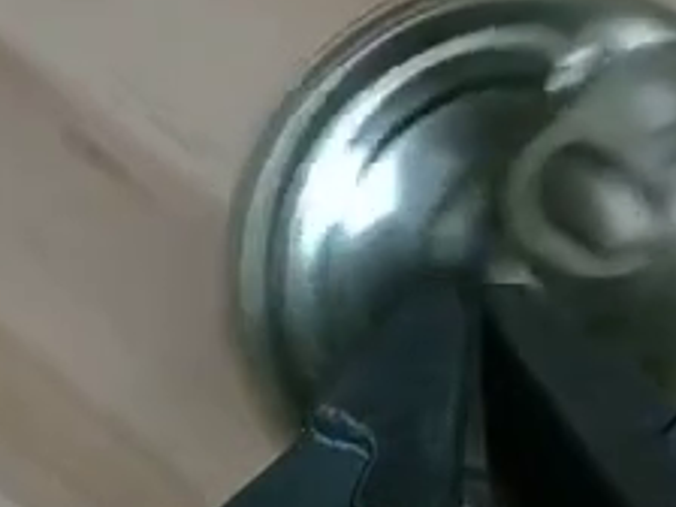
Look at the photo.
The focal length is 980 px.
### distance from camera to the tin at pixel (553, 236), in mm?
152 mm

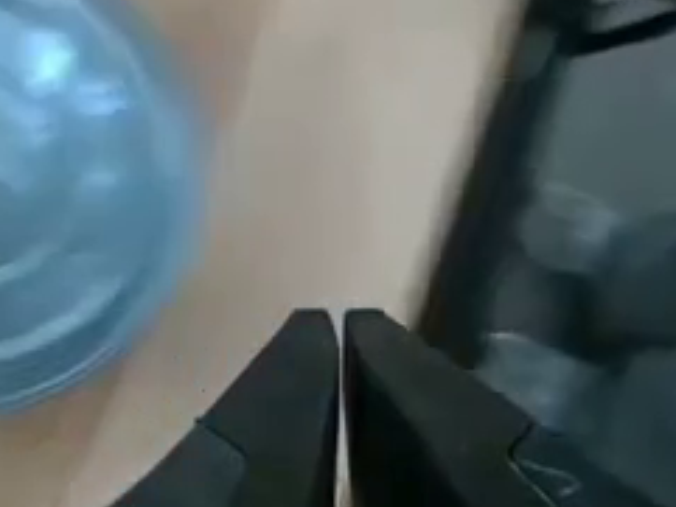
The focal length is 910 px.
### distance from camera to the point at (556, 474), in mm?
69 mm

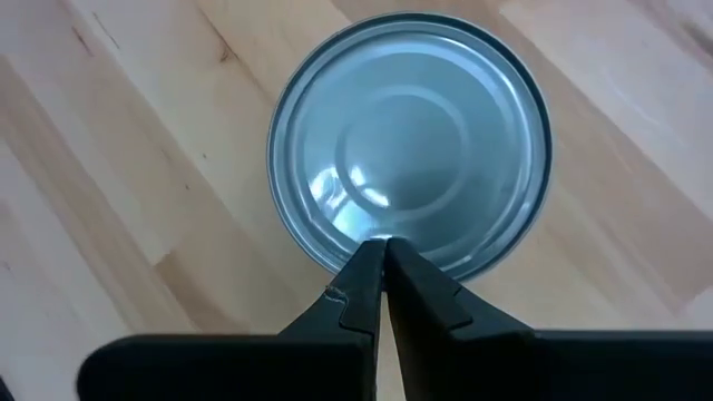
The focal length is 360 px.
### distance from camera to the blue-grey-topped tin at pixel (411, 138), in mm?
126 mm

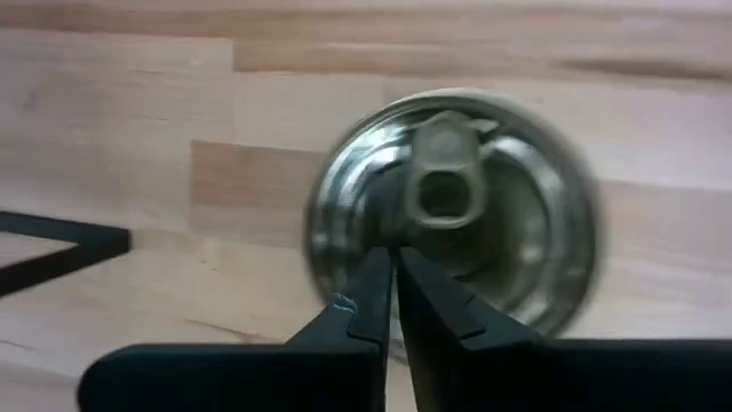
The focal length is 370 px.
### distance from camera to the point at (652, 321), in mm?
147 mm

